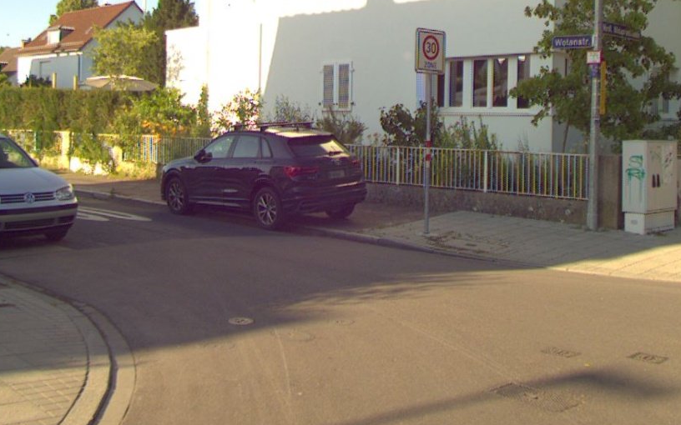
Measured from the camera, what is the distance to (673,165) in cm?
1354

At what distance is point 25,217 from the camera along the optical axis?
9867mm

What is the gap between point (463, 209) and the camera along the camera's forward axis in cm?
1505

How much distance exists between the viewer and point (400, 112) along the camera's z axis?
1634 centimetres

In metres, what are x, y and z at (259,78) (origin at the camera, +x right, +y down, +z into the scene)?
(-2.36, -3.68, 23.43)

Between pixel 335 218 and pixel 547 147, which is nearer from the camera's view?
pixel 335 218

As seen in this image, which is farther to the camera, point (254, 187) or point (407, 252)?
point (254, 187)

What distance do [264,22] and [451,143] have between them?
374 inches

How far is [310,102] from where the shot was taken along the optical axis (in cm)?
2200

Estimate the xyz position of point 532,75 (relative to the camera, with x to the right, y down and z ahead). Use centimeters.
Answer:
(335, -234, 1476)

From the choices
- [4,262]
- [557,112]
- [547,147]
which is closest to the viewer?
[4,262]

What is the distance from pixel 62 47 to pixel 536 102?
62243 millimetres

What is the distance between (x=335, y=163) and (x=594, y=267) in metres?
4.44

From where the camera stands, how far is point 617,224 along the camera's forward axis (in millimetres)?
13343

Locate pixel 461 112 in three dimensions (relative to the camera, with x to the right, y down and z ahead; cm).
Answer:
(265, -217, 1860)

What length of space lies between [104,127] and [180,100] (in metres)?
6.68

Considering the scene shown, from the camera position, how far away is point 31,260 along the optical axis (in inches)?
364

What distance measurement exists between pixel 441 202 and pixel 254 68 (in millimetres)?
9815

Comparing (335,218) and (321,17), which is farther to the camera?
(321,17)

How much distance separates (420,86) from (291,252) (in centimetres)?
934

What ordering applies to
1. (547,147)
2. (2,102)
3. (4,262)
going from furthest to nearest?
(2,102) > (547,147) > (4,262)

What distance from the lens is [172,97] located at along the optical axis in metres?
28.3

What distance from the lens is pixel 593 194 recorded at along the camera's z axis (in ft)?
44.1
